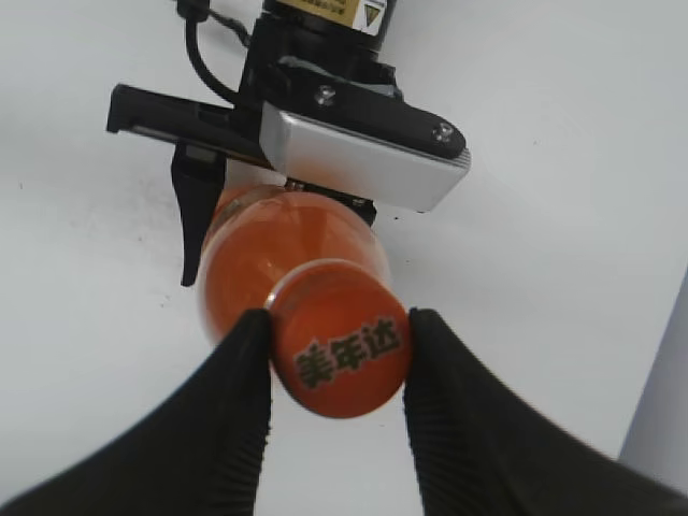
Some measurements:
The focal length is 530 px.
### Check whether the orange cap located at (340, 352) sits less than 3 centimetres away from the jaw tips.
Yes

